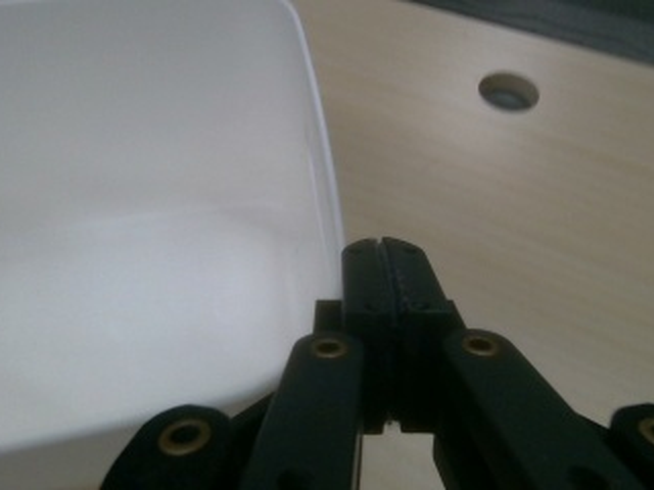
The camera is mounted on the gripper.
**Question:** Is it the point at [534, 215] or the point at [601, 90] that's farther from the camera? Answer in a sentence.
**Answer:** Depth comparison of the point at [534, 215] and the point at [601, 90]: the farther is the point at [601, 90].

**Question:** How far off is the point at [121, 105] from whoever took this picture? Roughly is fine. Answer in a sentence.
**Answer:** Seen from the camera, the point at [121, 105] lies at a depth of 25 centimeters.

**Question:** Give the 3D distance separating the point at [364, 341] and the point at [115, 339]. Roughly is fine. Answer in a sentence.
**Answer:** Measured in 3D, the distance from the point at [364, 341] to the point at [115, 339] is 22 centimeters.

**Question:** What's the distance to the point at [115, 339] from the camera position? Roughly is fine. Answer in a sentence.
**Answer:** Relative to the camera, the point at [115, 339] sits at a depth of 26 centimeters.

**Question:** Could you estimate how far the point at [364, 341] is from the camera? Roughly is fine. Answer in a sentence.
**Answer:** The range from the camera to the point at [364, 341] is 8 centimeters.

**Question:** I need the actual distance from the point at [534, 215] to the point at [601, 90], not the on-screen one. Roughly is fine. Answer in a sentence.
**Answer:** The segment joining the point at [534, 215] and the point at [601, 90] has a length of 14 centimeters.

